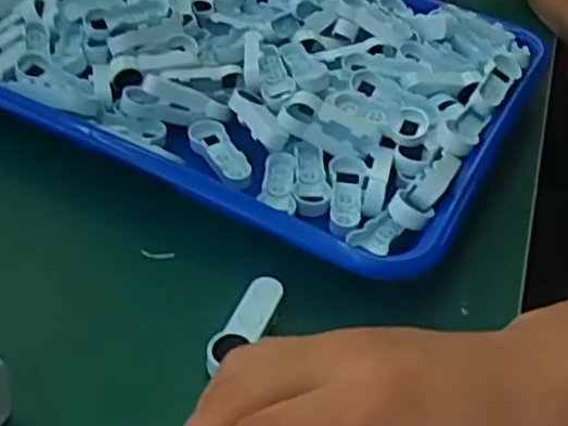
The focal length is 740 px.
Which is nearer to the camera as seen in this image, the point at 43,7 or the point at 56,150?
the point at 56,150

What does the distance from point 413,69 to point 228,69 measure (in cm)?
10.5

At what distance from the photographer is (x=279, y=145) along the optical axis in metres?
0.372

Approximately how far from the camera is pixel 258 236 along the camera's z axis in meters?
0.323

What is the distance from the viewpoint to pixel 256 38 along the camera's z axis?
0.428 metres

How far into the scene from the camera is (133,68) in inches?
15.37

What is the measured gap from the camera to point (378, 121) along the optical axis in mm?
380

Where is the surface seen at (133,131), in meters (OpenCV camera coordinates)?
(-0.078, -0.042, 0.379)

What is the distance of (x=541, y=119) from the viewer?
446 millimetres

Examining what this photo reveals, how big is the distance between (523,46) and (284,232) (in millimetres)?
217

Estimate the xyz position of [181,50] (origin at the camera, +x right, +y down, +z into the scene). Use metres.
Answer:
(-0.057, -0.091, 0.408)

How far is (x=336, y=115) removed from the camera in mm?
371

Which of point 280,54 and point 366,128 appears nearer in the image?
point 366,128

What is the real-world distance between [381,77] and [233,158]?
0.095 m

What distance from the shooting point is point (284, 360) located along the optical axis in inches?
9.10

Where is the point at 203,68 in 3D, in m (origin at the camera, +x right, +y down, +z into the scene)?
(-0.045, -0.080, 0.403)

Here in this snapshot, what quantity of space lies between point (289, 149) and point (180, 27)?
10.6 centimetres

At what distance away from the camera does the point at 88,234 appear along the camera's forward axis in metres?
0.355

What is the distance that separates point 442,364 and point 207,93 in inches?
8.83

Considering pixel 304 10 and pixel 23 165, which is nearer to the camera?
pixel 23 165

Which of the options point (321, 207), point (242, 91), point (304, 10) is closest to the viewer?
point (321, 207)

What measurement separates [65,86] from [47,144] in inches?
1.40

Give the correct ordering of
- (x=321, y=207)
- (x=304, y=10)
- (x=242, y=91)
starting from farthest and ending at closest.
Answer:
(x=304, y=10), (x=242, y=91), (x=321, y=207)
